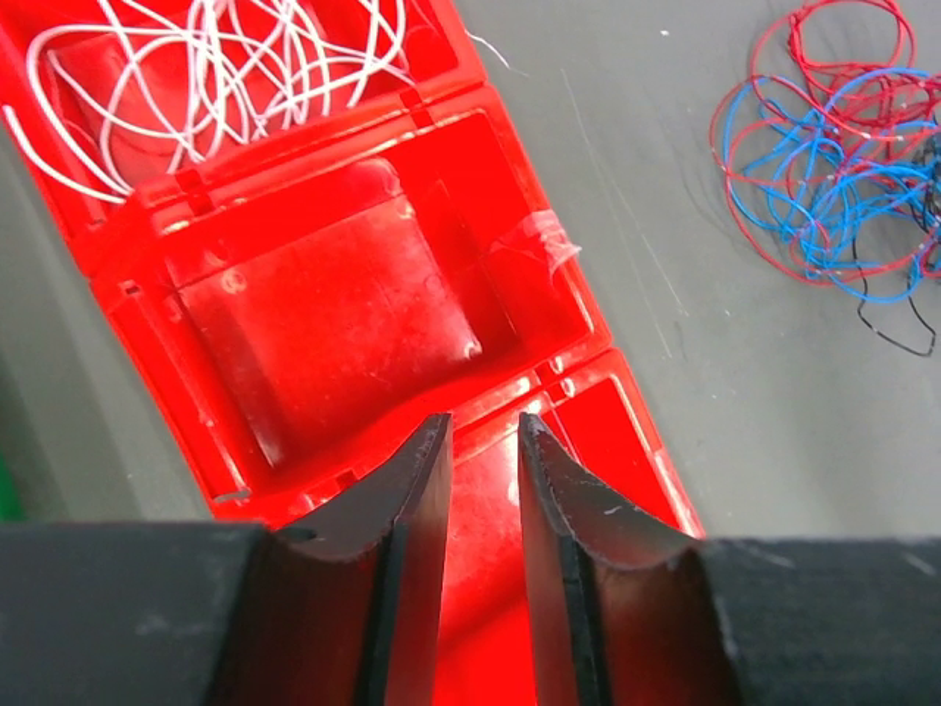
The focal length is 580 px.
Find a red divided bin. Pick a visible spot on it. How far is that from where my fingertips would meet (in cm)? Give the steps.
Where the fingertips would meet: pixel (481, 428), depth ≈ 14.9 cm
Red divided bin: pixel (363, 272), depth ≈ 29.1 cm
Forward = object depth - fingertip depth = 29.1 - 14.9 = 14.2 cm
Right of the fingertips ≈ -5.9 cm
Down from the fingertips ≈ -6.0 cm
Straight-line distance = √(forward² + right² + down²) = √(14.2² + (-5.9)² + (-6.0)²) = 16.5 cm
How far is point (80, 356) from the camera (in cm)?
25.9
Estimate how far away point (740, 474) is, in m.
0.350
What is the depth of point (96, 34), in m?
0.261
